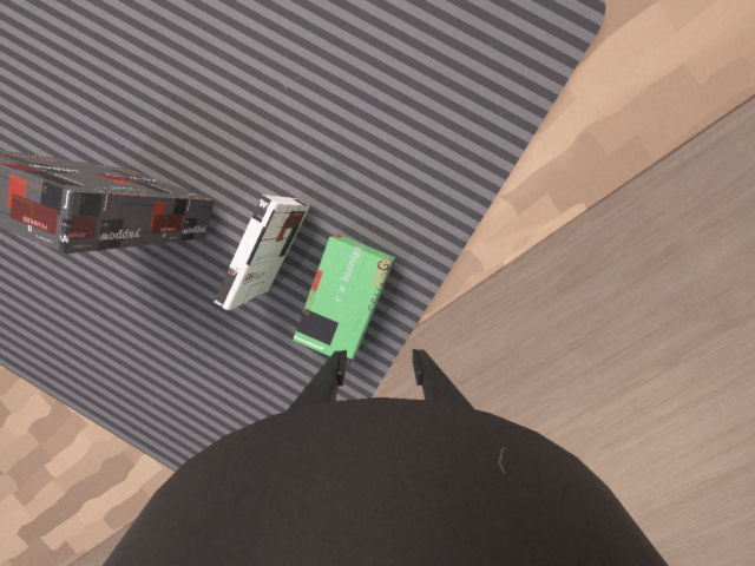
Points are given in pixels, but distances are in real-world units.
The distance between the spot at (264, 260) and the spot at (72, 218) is 8.4 cm.
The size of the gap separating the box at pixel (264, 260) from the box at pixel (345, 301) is 2.5 cm.
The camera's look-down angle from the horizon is 76°.
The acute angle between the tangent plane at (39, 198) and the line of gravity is 90°.
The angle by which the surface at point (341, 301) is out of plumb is 90°.
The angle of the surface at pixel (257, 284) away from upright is 0°.
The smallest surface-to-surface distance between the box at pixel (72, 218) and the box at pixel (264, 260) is 4.5 cm.
